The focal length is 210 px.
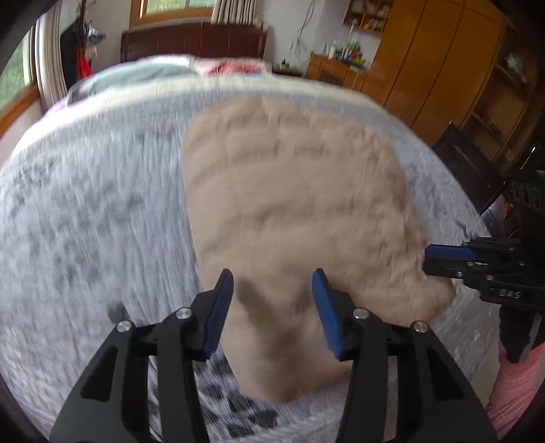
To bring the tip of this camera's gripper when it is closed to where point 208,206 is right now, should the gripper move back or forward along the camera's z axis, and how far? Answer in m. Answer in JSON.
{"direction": "forward", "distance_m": 0.027}

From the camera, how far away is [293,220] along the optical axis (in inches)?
5.77

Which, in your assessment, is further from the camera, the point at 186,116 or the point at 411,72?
the point at 411,72

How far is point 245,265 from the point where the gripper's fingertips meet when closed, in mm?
20

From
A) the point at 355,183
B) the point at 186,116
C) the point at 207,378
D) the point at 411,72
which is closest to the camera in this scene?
the point at 207,378

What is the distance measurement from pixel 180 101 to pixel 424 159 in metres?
0.643

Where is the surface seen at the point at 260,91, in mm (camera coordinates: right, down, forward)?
(-36, -349, 466)

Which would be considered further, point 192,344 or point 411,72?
point 411,72

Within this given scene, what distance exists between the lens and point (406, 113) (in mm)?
1320

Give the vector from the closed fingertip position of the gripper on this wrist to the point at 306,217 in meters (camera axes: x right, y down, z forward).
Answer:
(0.024, -0.041, 0.018)

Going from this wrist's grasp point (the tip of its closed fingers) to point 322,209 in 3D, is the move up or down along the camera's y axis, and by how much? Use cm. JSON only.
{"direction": "up", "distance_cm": 4.7}

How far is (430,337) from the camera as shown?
5.6cm

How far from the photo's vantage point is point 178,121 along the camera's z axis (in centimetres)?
31.8

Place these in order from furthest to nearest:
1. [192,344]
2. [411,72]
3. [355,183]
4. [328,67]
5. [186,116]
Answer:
[328,67] → [411,72] → [186,116] → [355,183] → [192,344]

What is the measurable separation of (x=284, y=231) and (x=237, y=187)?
0.051 m

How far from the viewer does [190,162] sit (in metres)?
0.190

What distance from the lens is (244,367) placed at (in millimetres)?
105

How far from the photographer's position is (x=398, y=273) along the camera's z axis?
0.136 metres

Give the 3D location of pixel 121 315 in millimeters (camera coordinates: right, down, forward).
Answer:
(-132, 78, 133)

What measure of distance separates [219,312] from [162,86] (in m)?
0.627

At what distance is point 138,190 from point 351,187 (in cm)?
23.6

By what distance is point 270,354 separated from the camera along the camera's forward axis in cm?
10.5

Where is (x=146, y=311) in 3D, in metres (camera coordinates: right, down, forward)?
(-0.108, 0.073, 0.143)

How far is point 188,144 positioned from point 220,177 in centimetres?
7.8

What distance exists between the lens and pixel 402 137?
1.646ft

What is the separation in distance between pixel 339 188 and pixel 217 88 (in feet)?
1.523

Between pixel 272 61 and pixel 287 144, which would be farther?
pixel 272 61
